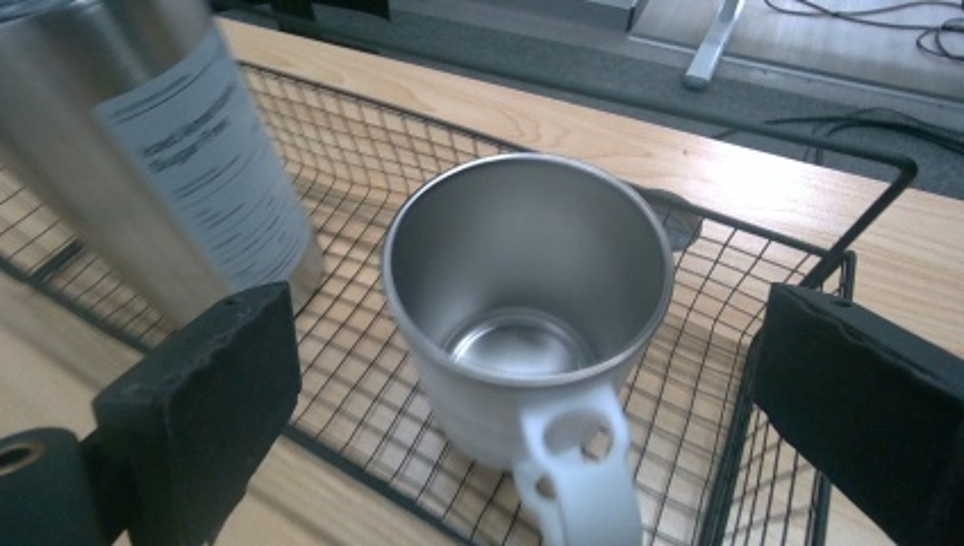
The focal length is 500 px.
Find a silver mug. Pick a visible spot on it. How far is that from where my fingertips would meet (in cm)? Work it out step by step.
Where the fingertips would meet: at (520, 301), depth ≈ 11.2 cm
Silver mug: at (528, 303), depth ≈ 21.9 cm
Ahead = object depth - fingertip depth = 21.9 - 11.2 = 10.7 cm
Right of the fingertips ≈ 1.2 cm
Down from the fingertips ≈ 0.7 cm
Total distance = √(ahead² + right² + down²) = √(10.7² + 1.2² + 0.7²) = 10.8 cm
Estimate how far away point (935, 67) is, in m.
1.422
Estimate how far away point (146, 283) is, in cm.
20.5
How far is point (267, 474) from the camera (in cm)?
21.3
